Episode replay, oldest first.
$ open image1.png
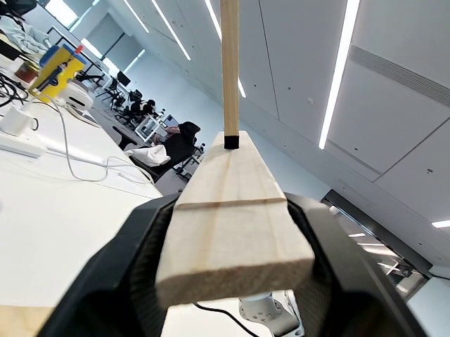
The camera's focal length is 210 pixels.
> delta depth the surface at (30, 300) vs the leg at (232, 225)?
156 mm
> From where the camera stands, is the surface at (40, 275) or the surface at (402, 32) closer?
the surface at (40, 275)
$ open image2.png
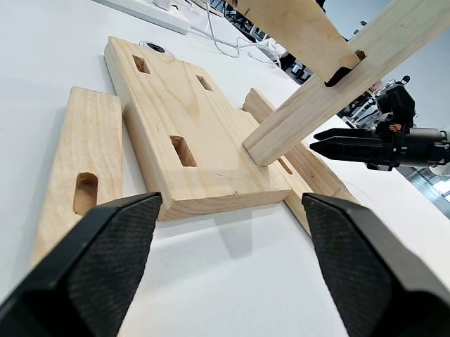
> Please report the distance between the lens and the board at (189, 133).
197 mm
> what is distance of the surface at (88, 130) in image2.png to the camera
147 mm
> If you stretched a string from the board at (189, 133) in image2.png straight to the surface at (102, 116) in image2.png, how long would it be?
69 mm
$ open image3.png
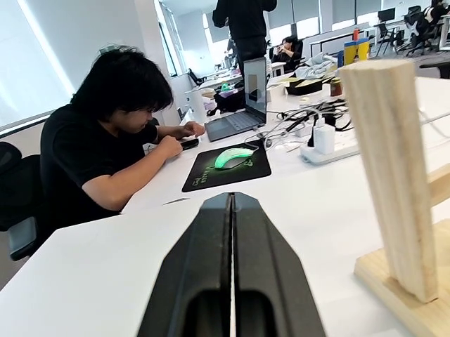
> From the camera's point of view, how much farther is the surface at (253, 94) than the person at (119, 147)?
198 mm
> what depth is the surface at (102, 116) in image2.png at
163 mm
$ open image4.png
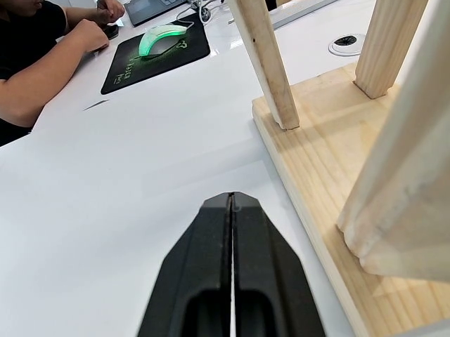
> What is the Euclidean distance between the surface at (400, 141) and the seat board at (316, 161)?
107 mm
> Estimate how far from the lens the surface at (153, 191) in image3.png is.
614 mm
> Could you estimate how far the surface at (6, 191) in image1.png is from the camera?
318 mm
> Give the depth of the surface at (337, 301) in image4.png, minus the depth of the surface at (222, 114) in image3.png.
-1069 mm
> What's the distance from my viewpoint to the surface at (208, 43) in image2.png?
552 mm
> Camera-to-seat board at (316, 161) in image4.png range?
175 mm
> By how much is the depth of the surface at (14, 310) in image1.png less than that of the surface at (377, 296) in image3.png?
50 mm
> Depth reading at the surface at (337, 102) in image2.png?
165 mm
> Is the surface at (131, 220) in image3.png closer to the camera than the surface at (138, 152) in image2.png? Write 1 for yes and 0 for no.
0
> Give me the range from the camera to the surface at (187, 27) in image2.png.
497 mm
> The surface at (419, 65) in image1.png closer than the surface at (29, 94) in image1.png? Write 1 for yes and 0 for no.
0
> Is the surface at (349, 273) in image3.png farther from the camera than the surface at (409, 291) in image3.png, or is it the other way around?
the surface at (349, 273) in image3.png
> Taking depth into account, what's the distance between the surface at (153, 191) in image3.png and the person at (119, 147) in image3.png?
296 mm
